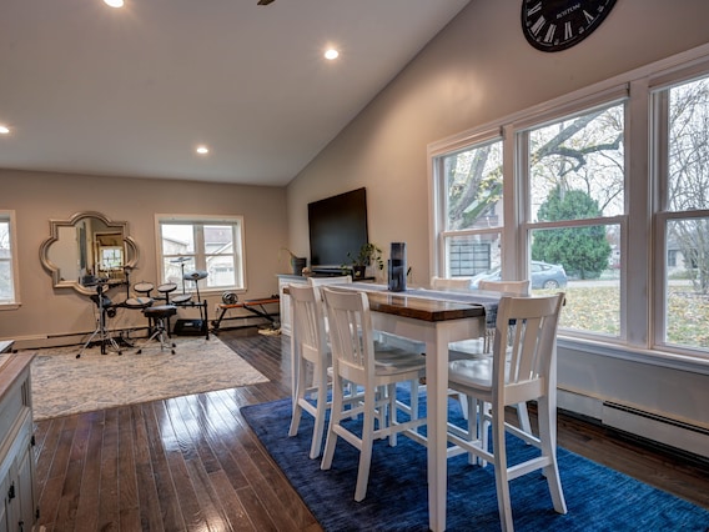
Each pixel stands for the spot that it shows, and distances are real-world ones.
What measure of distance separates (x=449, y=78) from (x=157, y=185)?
4740mm

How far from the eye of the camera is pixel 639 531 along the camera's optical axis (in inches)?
68.4

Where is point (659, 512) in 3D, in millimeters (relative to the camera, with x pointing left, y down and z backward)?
(-1353, 1093, -1850)

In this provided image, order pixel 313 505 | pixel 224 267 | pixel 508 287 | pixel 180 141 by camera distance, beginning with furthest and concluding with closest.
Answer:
pixel 224 267
pixel 180 141
pixel 508 287
pixel 313 505

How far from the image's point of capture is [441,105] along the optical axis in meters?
3.89

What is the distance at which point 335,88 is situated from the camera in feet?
14.7

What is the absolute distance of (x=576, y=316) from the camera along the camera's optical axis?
2986 mm

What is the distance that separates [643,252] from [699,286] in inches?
12.9

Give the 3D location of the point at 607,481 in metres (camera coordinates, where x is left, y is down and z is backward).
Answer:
(-1.27, 1.08, -2.10)

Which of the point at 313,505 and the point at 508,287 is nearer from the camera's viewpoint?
the point at 313,505

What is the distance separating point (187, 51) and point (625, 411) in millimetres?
4306

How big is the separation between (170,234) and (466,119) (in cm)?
497

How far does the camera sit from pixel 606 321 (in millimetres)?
2794

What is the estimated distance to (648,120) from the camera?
96.5 inches

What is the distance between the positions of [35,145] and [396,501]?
5549 millimetres

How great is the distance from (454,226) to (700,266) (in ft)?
6.39

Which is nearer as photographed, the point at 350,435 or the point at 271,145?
the point at 350,435

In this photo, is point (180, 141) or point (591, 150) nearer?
point (591, 150)

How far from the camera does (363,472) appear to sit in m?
2.02

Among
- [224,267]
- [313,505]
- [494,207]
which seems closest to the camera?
[313,505]

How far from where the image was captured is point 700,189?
2306 millimetres

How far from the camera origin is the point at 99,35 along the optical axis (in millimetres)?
3331

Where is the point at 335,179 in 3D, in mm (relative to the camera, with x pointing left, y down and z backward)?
(263, -1185, -5728)
